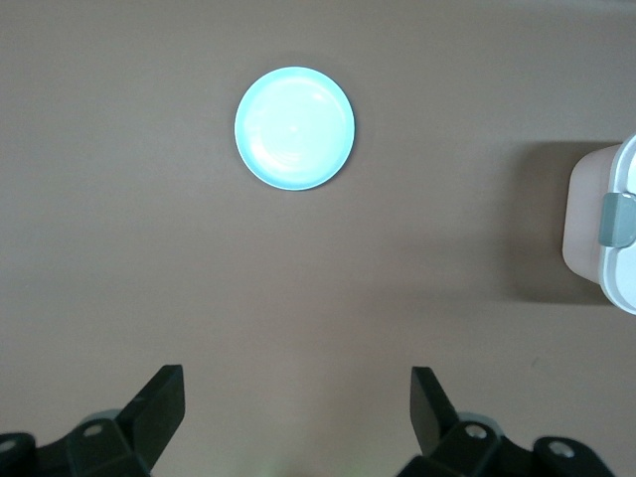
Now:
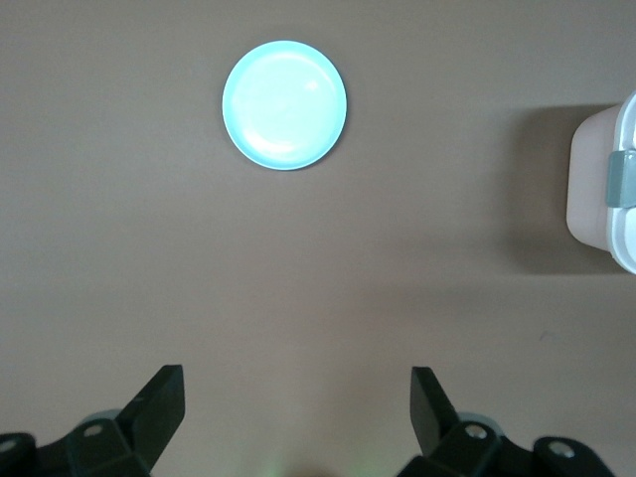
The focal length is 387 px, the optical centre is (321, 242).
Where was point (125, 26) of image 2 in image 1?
[146, 45]
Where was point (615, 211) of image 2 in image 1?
[607, 249]
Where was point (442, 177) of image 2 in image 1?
[444, 204]
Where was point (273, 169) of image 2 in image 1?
[281, 188]
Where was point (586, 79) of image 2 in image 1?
[587, 116]
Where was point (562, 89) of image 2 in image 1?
[564, 125]
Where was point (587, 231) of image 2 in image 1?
[581, 264]
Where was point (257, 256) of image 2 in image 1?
[261, 271]
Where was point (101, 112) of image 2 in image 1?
[119, 126]
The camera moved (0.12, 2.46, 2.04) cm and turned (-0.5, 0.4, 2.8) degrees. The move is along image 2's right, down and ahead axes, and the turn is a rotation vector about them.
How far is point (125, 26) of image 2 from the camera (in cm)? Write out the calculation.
In image 1: (146, 45)
Lens distortion: small
With the camera's turn undone = (146, 45) rotated by (0.5, -0.4, -2.8) degrees = (132, 49)
Parallax in y = 49 - 26 = 23 px
Pixels from centre = 49 - 242 = -193 px
Depth = (focal length * move down - pixels from centre * move ahead) / parallax = (387 * 2.46 - (-193) * 2.04) / 23 = (952.02 - (-393.72)) / 23 = 1345.74 / 23 = 58.5 cm
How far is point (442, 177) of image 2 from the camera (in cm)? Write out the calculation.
In image 1: (444, 204)
Lens distortion: small
With the camera's turn undone = (444, 204) rotated by (0.5, -0.4, -2.8) degrees = (439, 195)
Parallax in y = 195 - 177 = 18 px
Pixels from centre = 195 - 242 = -47 px
Depth = (focal length * move down - pixels from centre * move ahead) / parallax = (387 * 2.46 - (-47) * 2.04) / 18 = (952.02 - (-95.88)) / 18 = 1047.9 / 18 = 58.2 cm
